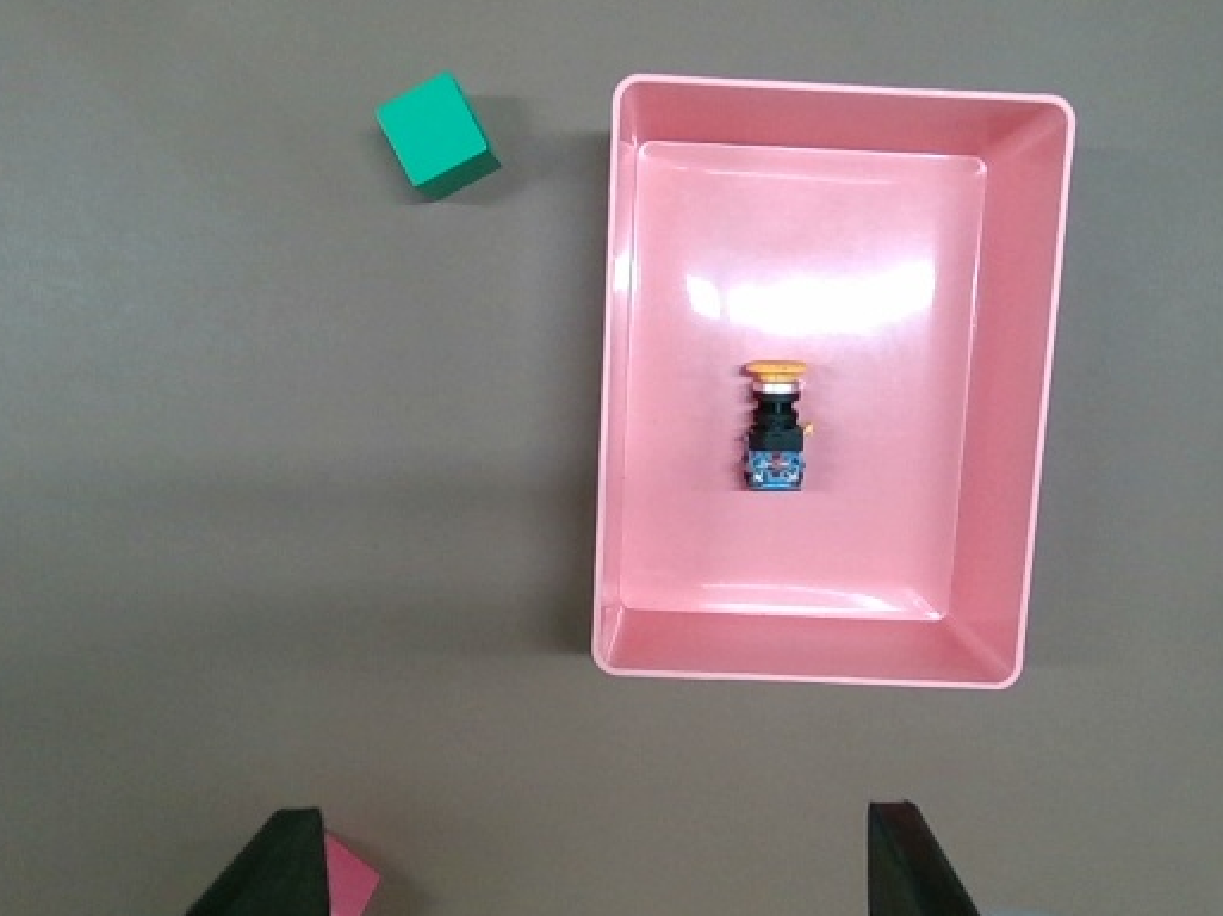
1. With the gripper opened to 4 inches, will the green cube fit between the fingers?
yes
